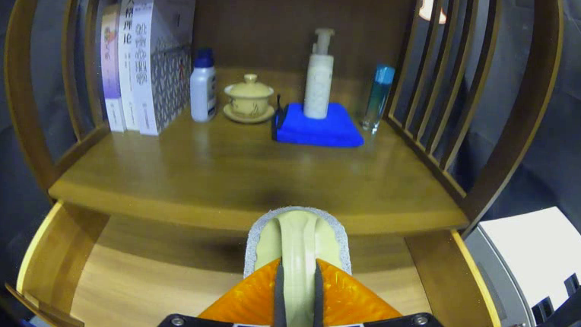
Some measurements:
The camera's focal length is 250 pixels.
> How far is the folded blue cloth @ x=317, y=128 from me, looking through this camera (inches)?
Looks like 14.9 inches.
> How far is the desk @ x=231, y=177 from me, looking through this camera (inches)?
Looks like 11.2 inches.
> How far is the saucer @ x=255, y=119 from me, looking through this camera (inches)?
Looks like 15.4 inches.
> How far is the blue cap @ x=204, y=59 from me, looking through this camera (inches)?
Looks like 13.0 inches.
